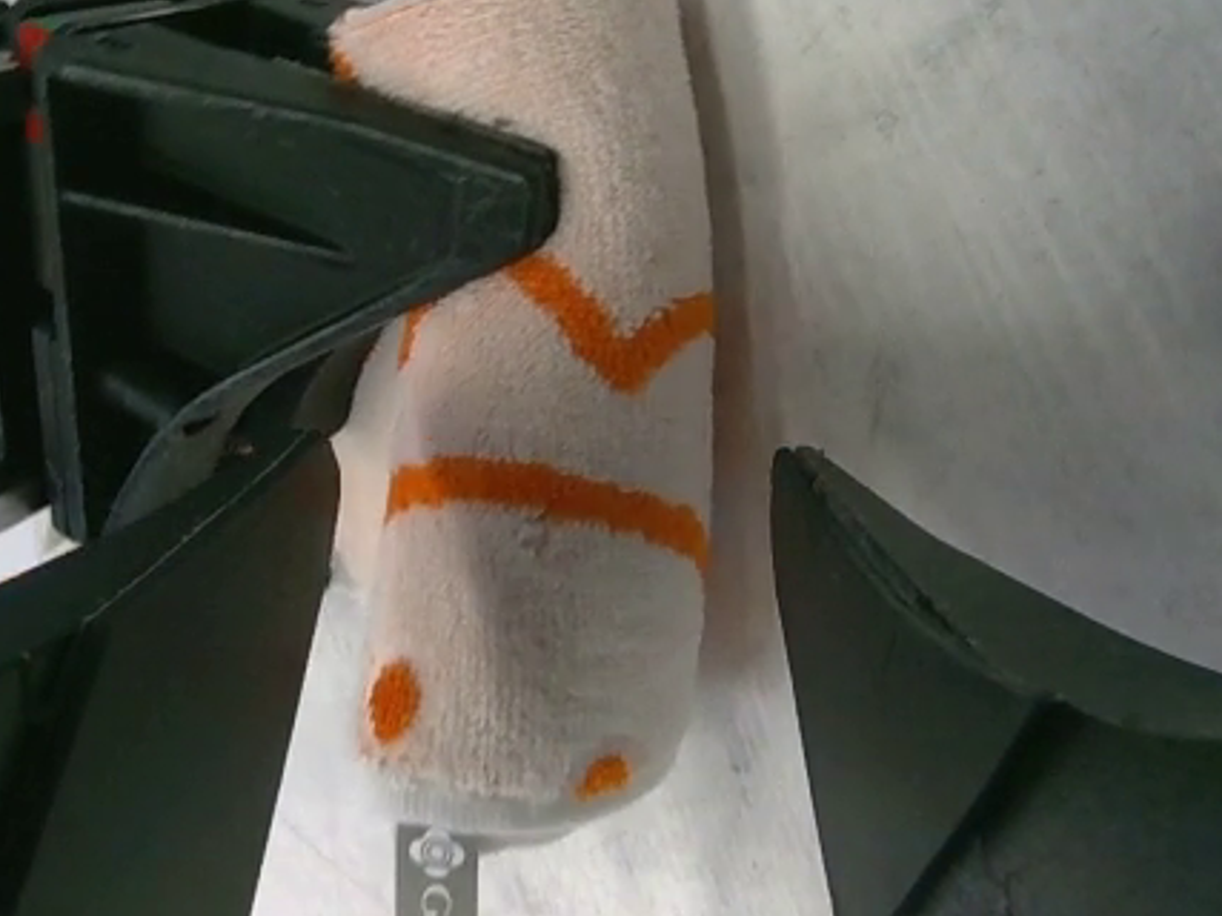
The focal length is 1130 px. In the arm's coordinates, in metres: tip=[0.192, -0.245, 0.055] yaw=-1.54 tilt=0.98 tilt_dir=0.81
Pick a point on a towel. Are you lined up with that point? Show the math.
Towel: at (525, 447)
Spot straight below the gripper: (623, 445)
Gap right in the picture: about -0.010 m
Gap up in the picture: about -0.001 m
Picture right, in the arm's axes = (cos(yaw), sin(yaw)) = (cos(-1.54), sin(-1.54)) = (0.031, -1.000)
Picture up, in the arm's axes = (-sin(yaw), cos(yaw)) = (1.000, 0.031)
Move = gap right * picture right + gap up * picture up = -0.010 * (0.031, -1.000) + (-0.001) * (1.000, 0.031) = (-0.001, 0.010) m
Goal = tip + move = (0.192, -0.245) + (-0.001, 0.010) = (0.191, -0.235) m
Length of the move = sqrt((-0.001)^2 + 0.010^2) = 0.010 m
Lined up (within 0.02 m)? 0.010 < 0.02, so yes
